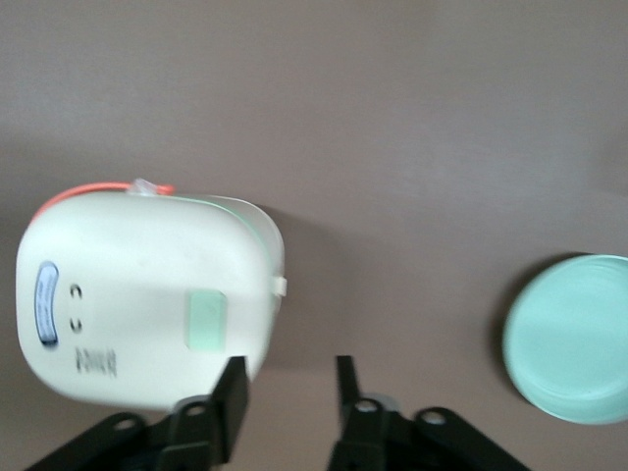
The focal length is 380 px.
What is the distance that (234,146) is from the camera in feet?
1.391

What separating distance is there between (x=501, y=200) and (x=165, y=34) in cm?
41.7

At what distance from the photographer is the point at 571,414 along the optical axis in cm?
43.7

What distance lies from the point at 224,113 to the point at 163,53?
0.092m

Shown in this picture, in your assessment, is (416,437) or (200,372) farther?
(200,372)

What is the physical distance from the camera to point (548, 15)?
0.401m

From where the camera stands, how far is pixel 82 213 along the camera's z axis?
256mm

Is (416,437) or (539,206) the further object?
(539,206)

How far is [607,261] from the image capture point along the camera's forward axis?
1.368 ft

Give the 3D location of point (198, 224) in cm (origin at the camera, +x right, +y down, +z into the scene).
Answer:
(-8.2, -0.8, 25.9)

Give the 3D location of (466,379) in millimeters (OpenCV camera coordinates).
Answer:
(178, 172, 453)

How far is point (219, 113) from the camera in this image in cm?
42.0

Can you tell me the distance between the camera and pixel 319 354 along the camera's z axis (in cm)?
45.2

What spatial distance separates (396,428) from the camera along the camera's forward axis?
0.339 ft

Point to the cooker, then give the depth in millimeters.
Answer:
[147,294], 259 millimeters

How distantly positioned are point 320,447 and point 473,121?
0.429 metres

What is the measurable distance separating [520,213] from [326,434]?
351 millimetres

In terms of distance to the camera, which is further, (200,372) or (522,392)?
(522,392)
